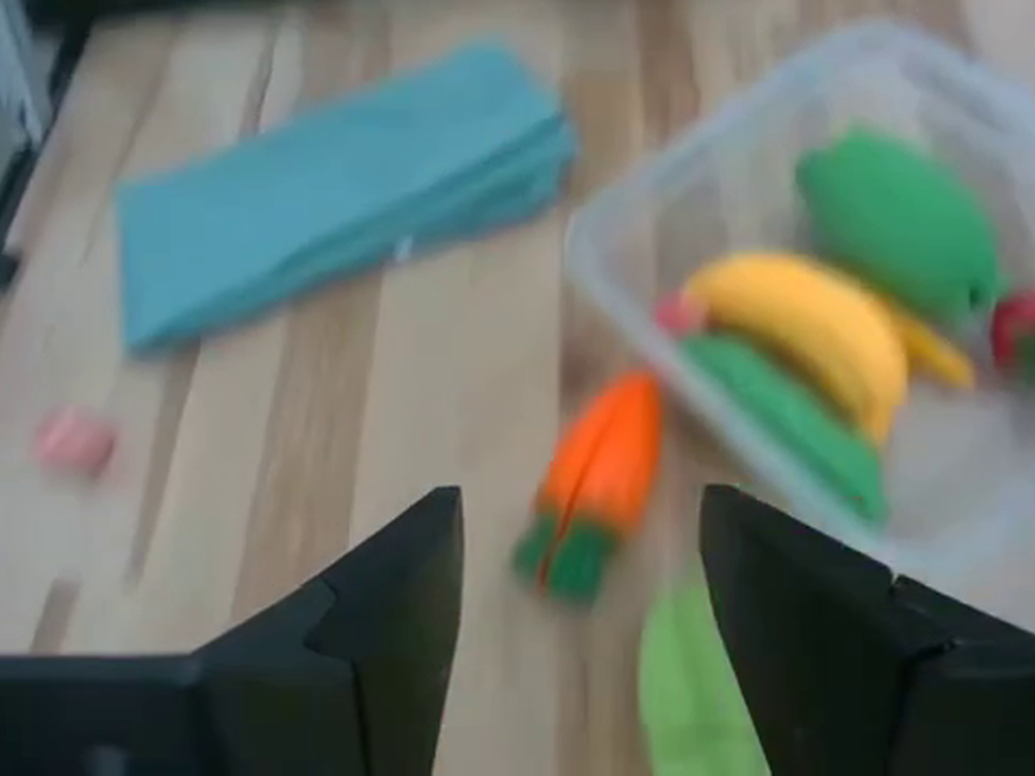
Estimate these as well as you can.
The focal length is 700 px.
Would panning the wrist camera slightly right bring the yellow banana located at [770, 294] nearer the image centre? Yes.
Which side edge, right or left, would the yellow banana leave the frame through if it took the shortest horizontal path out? Right.
